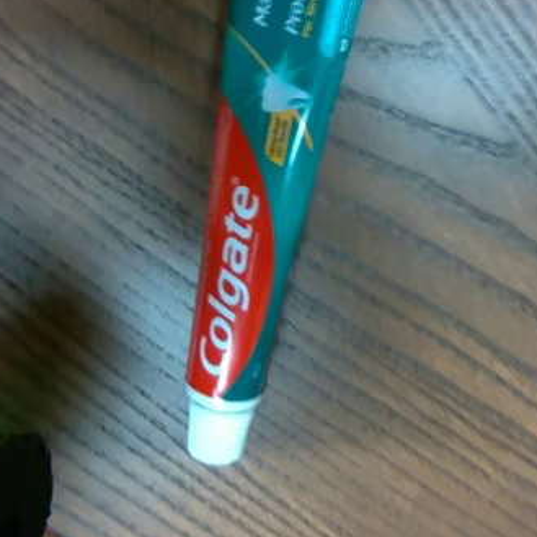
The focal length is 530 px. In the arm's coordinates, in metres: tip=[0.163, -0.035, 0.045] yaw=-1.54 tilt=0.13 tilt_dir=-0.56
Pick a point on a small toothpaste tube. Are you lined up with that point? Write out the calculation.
Small toothpaste tube: pixel (292, 13)
Spot straight below the gripper: (297, 322)
Error right in the picture ~ -0.002 m
Error up in the picture ~ 0.077 m
Picture right, in the arm's axes = (cos(yaw), sin(yaw)) = (cos(-1.54), sin(-1.54)) = (0.031, -1.000)
Picture up, in the arm's axes = (-sin(yaw), cos(yaw)) = (1.000, 0.031)
Move = error right * picture right + error up * picture up = -0.002 * (0.031, -1.000) + 0.077 * (1.000, 0.031) = (0.077, 0.004) m
New position = tip + move = (0.163, -0.035) + (0.077, 0.004) = (0.240, -0.031) m
Distance to move = sqrt(0.077**2 + 0.004**2) = 0.077 m
Lined up (within 0.02 m)? 0.077 >= 0.02, so no
